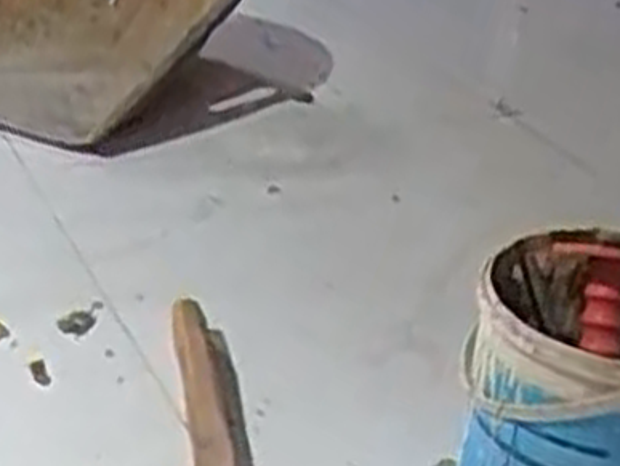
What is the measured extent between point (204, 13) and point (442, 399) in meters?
0.872

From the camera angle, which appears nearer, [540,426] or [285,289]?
[540,426]

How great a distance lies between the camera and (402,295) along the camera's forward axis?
1.219 meters

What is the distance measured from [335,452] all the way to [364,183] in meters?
0.316

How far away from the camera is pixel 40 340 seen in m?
1.093

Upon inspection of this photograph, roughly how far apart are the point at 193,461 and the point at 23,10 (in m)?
1.164

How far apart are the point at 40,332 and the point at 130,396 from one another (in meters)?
0.143

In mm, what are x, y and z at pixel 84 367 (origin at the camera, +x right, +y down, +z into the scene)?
(-190, 113, 1067)

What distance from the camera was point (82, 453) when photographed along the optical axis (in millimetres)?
935

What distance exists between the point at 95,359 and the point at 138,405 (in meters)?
0.100

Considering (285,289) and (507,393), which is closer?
(507,393)

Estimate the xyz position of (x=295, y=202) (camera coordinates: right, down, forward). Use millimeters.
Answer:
(-16, -33, 1387)

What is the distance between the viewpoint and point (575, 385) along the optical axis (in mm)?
753

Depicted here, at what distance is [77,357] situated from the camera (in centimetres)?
107.6

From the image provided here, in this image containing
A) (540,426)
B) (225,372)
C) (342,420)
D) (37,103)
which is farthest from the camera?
(37,103)

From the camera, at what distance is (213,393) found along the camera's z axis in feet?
3.261

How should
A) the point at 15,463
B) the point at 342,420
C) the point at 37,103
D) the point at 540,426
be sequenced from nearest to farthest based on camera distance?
the point at 540,426
the point at 15,463
the point at 342,420
the point at 37,103

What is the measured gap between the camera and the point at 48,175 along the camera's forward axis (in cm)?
142.3

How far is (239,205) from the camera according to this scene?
1.422m

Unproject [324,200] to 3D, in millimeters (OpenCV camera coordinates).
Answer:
(15, -34, 1362)

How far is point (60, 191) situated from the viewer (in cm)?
138.4

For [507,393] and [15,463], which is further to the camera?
[15,463]

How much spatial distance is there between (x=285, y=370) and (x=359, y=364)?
0.086 metres
